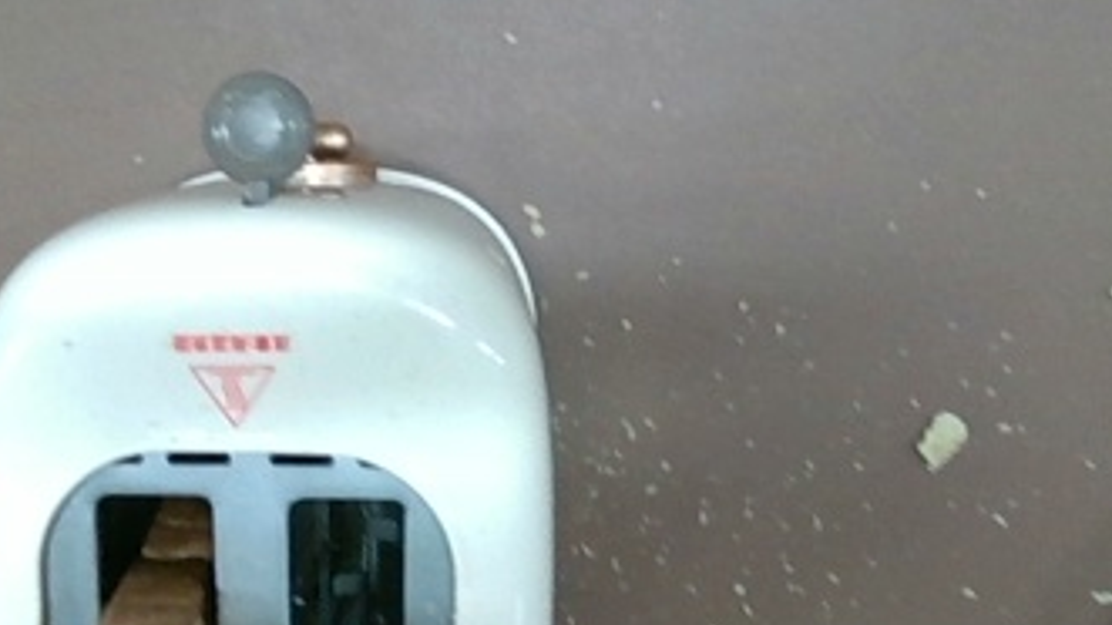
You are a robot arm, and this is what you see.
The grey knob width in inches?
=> Around 0.9 inches
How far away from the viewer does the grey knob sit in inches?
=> Around 10.9 inches
